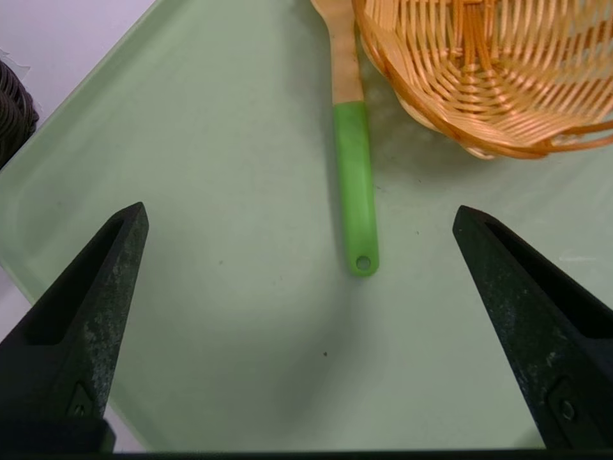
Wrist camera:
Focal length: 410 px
**How far does the surface at (151,74) sit from the surface at (273,321)?
(a) 6 in
(b) 10 in**
a

**Does the camera see the surface at (103,50) from a shorter distance than the surface at (477,271)?
(a) No
(b) Yes**
a

**What's the camera's distance to the surface at (261,25)?
(a) 8 in
(b) 5 in**
a

**At what distance from the camera does the surface at (273,321) appear?
(a) 11 in
(b) 8 in**
b

**Please estimate how far the surface at (103,50) lies from the surface at (261,25). Roughly is fine.**
4 in

